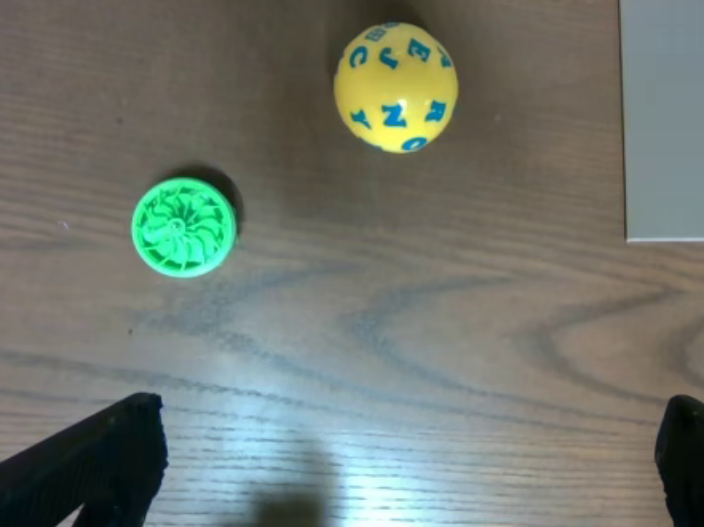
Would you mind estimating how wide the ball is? ~6.2 cm
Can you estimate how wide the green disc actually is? ~5.2 cm
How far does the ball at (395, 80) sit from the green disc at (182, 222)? ~13.0 cm
